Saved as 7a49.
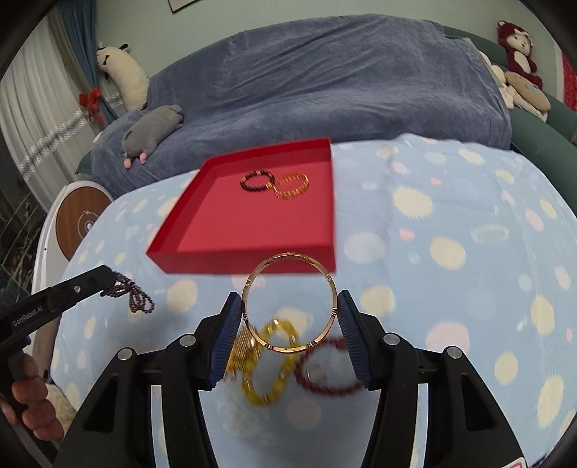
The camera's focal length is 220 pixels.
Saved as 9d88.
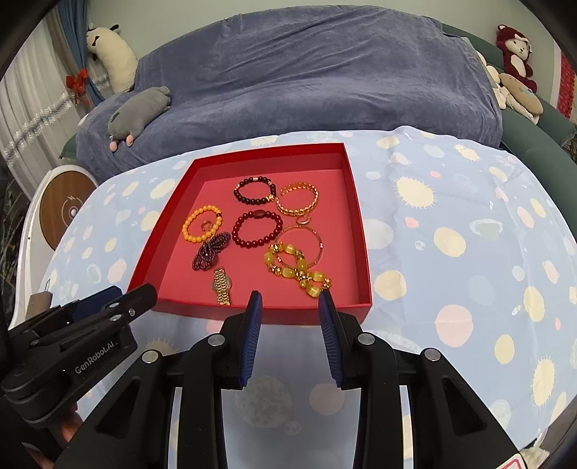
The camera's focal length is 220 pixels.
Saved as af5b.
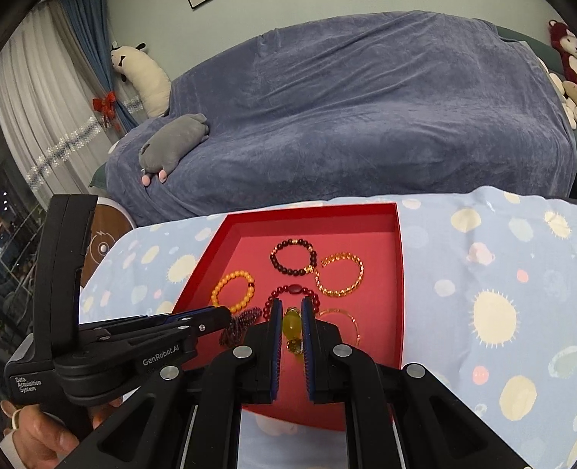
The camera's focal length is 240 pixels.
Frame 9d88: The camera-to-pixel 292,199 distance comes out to 30.5 centimeters.
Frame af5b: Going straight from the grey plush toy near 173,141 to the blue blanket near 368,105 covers 90.1 centimeters.
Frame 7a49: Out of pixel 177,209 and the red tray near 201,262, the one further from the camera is pixel 177,209.
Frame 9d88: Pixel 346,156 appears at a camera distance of 27.5 centimeters.
